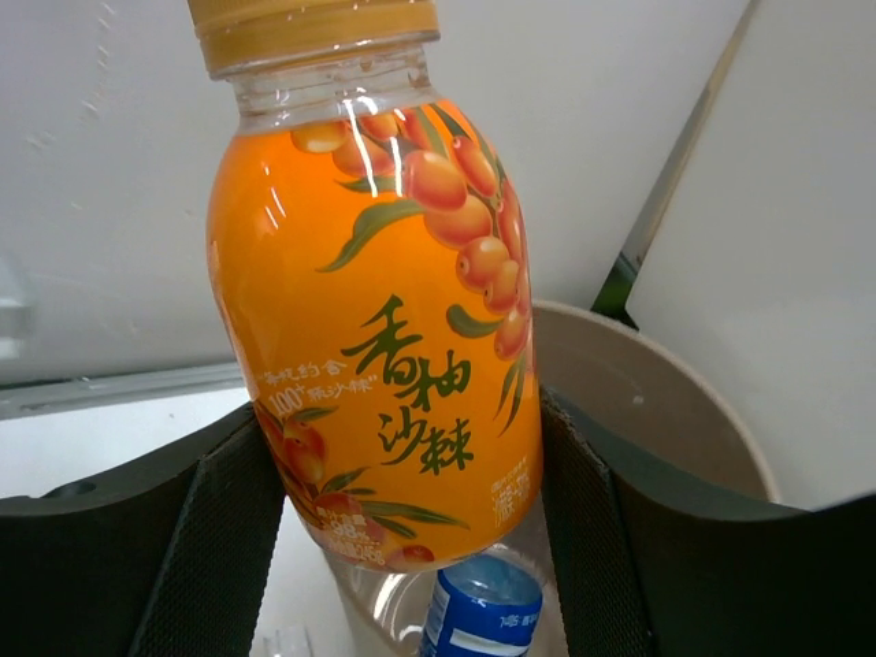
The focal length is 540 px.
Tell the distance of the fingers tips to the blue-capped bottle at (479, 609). 19.8 cm
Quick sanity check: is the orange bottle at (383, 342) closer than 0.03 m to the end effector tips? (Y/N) N
